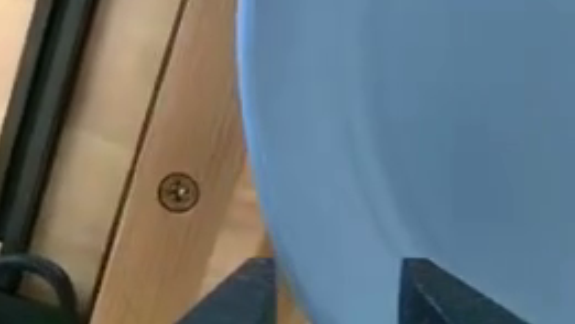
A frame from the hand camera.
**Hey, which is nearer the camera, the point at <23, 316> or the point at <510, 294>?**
the point at <510, 294>

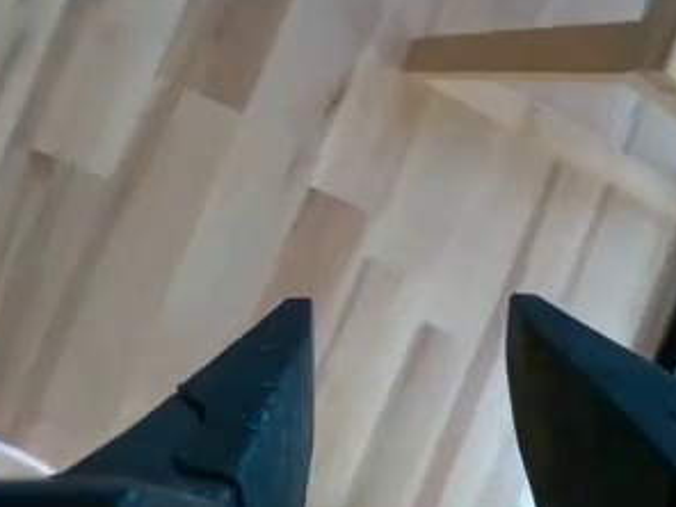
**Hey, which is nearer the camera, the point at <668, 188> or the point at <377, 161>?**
the point at <377, 161>

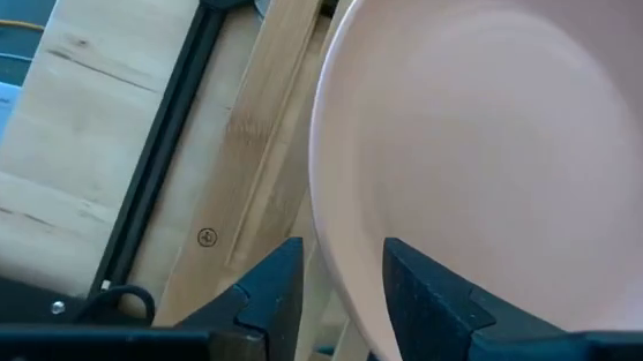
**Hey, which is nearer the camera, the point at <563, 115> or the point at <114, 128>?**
the point at <563, 115>

